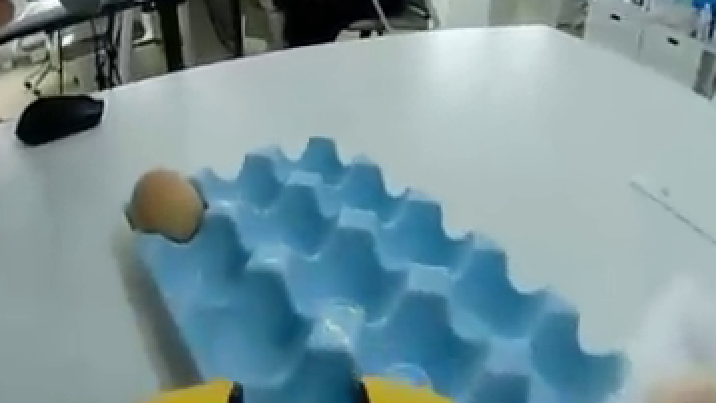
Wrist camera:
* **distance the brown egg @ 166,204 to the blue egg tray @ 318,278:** 8.5 centimetres
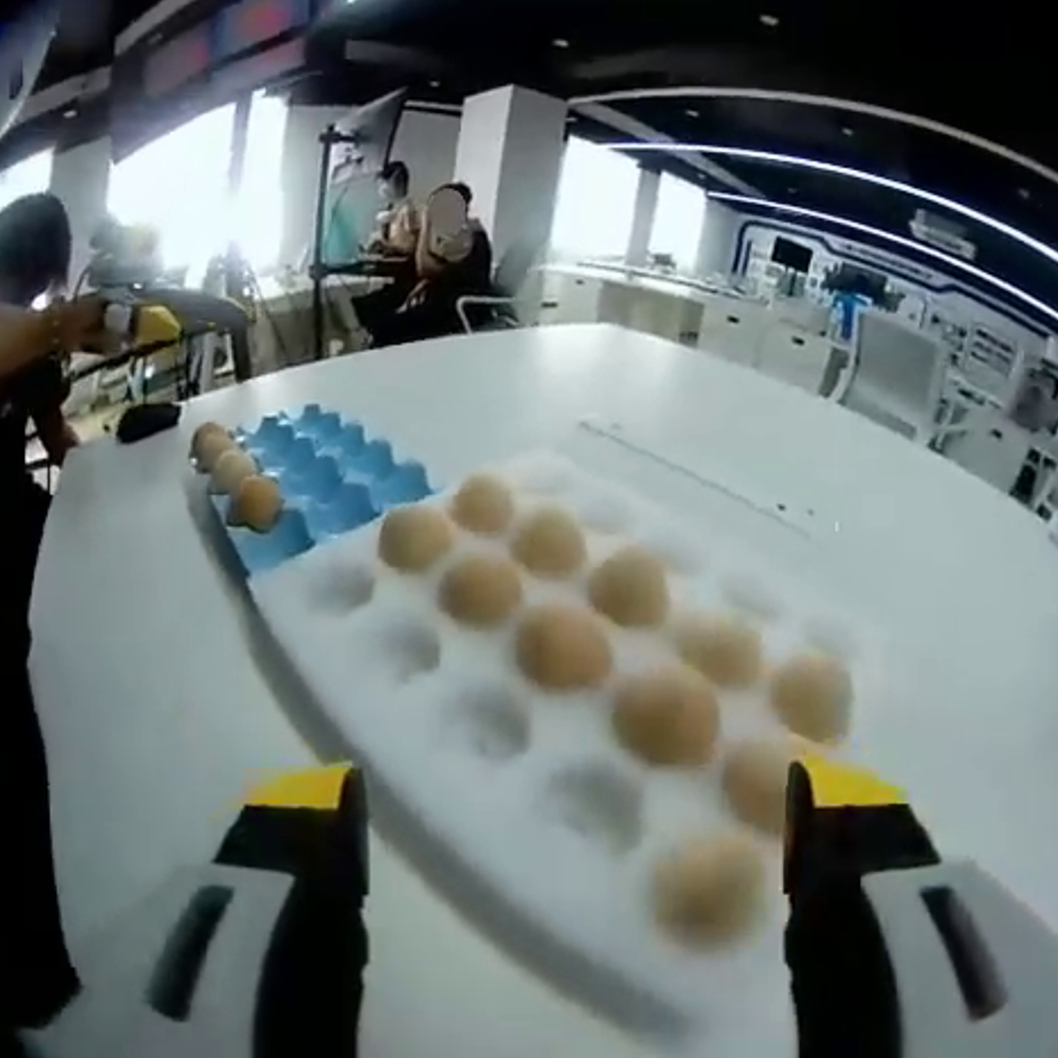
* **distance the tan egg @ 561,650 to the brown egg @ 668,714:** 5.1 centimetres
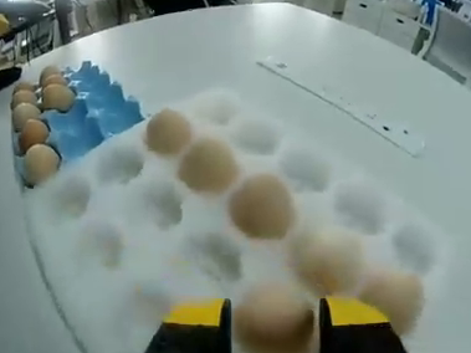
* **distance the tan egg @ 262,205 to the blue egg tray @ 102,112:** 19.9 centimetres
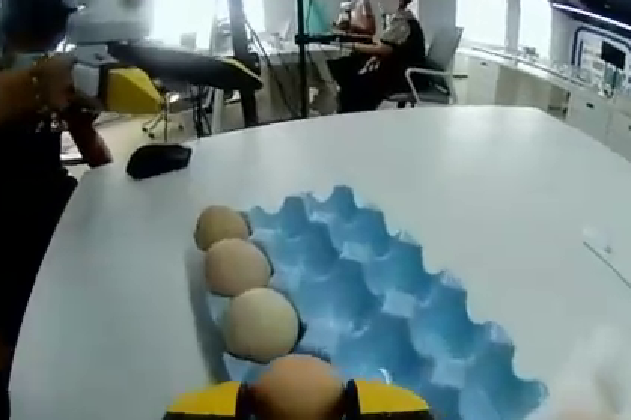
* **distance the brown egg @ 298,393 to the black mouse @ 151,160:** 39.8 centimetres
